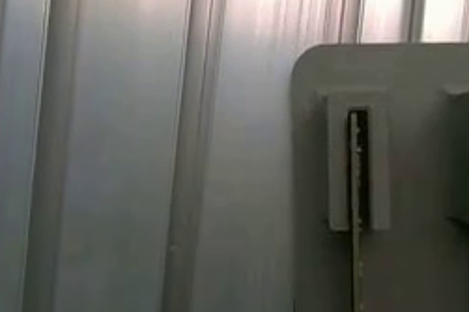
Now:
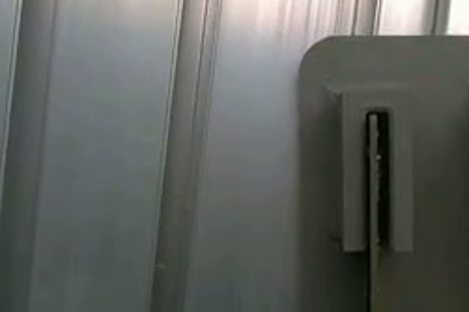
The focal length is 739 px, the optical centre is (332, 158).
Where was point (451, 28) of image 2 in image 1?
[425, 36]
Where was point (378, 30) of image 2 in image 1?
[360, 39]
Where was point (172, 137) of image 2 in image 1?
[181, 134]
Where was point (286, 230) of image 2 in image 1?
[282, 215]
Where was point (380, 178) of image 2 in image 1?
[361, 167]
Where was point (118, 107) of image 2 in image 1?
[134, 108]
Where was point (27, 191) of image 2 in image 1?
[54, 182]
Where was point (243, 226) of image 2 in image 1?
[244, 212]
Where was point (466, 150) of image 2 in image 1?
[437, 143]
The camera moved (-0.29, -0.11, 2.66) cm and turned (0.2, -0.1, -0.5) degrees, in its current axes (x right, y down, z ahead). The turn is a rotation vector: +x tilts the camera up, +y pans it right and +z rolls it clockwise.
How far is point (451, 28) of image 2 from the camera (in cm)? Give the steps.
Same point in image 1: (425, 36)
Lens distortion: small
Without the rotation = (425, 36) rotated by (-0.2, 0.1, 0.5) degrees = (427, 39)
Shift in x = 427 - 451 = -24 px
Pixels from centre = 427 - 332 = 95 px
Depth = (focal length * move right - pixels from centre * move ahead) / shift = (739 * (-0.29) - 95 * 2.66) / (-24) = (-214.31 - 252.7) / (-24) = -467.01 / (-24) = 19.5 cm
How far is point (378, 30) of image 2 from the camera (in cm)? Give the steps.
Same point in image 1: (360, 39)
Lens distortion: small
Without the rotation = (360, 39) rotated by (-0.2, 0.1, 0.5) degrees = (362, 42)
Shift in x = 362 - 378 = -16 px
Pixels from centre = 362 - 332 = 30 px
Depth = (focal length * move right - pixels from centre * move ahead) / shift = (739 * (-0.29) - 30 * 2.66) / (-16) = (-214.31 - 79.8) / (-16) = -294.11 / (-16) = 18.4 cm
